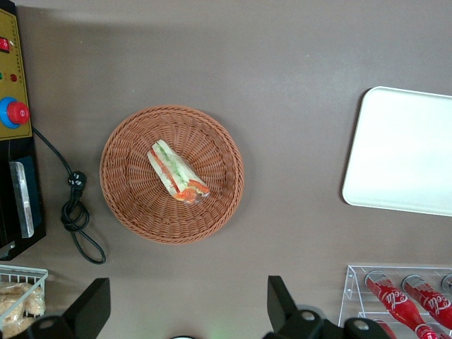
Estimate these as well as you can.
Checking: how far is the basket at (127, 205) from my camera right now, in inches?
roughly 23.1in
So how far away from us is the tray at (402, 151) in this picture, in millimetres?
roughly 606mm
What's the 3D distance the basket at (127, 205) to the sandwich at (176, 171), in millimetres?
roughly 165mm
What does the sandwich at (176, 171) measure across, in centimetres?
roughly 5.9cm
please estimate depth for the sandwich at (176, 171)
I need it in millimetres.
roughly 503mm
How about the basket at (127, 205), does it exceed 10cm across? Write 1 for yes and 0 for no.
1
